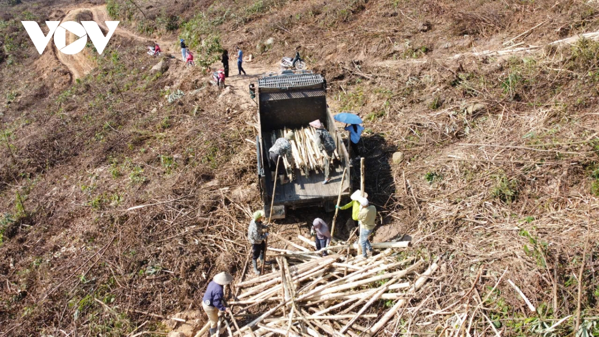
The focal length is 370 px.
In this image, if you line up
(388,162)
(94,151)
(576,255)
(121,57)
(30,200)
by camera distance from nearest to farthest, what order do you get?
(576,255) → (388,162) → (30,200) → (94,151) → (121,57)

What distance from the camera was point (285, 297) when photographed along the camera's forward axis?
20.0ft

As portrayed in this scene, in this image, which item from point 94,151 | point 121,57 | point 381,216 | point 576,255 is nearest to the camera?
point 576,255

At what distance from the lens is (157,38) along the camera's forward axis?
26.9 metres

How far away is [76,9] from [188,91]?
1197 inches

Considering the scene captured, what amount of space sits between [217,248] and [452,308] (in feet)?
15.4

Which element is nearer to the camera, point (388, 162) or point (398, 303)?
point (398, 303)

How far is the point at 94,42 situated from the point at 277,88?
26.5m

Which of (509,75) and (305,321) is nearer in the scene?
(305,321)

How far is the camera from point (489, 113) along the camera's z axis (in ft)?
30.1

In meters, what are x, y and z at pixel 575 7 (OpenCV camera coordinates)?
(8.25, -4.81, 11.14)

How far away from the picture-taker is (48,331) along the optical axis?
6.69m

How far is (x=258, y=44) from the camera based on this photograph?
61.8 feet

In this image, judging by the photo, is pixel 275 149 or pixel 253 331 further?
pixel 275 149

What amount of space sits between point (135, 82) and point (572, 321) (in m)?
20.2

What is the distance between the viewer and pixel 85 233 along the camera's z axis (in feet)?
28.4

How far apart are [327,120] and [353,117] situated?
92cm

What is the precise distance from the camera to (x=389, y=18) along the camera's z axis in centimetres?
1594

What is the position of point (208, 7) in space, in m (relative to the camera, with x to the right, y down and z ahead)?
(-6.46, -11.44, 26.42)

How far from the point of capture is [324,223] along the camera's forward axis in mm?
6801

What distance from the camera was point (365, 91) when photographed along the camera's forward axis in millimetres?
12539

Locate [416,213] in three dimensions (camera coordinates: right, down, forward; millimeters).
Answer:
(2315, 902, 7395)

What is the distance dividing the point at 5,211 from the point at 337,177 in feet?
32.1
